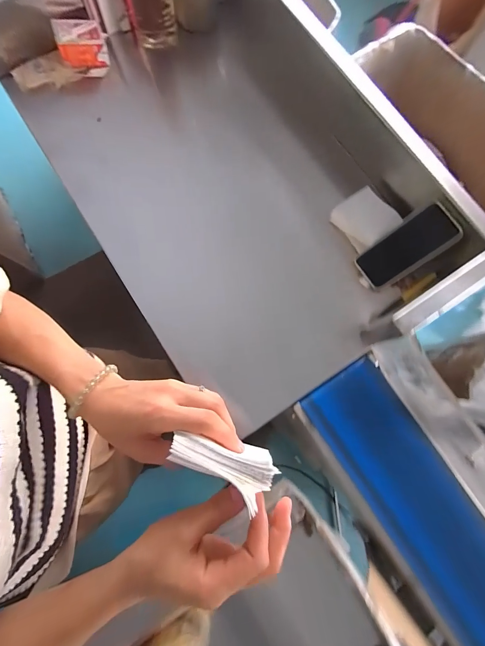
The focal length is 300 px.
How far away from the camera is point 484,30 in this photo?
1.178 meters

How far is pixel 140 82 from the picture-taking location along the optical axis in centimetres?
71.0

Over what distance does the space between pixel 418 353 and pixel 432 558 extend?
32.6cm

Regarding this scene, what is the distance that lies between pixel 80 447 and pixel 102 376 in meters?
0.194

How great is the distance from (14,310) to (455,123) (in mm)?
1051

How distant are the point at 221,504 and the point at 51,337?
245 millimetres

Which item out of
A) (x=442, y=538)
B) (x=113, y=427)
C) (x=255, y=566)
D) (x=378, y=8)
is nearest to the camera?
(x=255, y=566)

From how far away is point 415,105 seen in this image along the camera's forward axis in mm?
785

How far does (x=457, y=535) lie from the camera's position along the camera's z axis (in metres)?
0.458

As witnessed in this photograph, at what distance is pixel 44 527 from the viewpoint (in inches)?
13.29

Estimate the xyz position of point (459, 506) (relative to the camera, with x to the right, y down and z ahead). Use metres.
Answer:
(0.338, 0.286, 0.463)

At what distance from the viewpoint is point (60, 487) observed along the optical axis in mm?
367

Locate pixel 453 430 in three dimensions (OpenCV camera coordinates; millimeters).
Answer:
(313, 159, 440)

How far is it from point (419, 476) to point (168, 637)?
41.5 centimetres

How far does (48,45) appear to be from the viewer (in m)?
0.600

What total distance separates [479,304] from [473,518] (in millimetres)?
1335

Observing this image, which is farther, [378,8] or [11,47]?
[378,8]

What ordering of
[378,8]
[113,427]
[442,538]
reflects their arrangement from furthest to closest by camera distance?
[378,8], [442,538], [113,427]

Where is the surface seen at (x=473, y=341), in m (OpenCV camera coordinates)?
(0.699, 0.056, 0.897)

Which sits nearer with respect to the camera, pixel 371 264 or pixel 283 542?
pixel 283 542

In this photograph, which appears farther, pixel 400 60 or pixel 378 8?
pixel 378 8

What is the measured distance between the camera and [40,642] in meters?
0.245

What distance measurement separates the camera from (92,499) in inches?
18.60
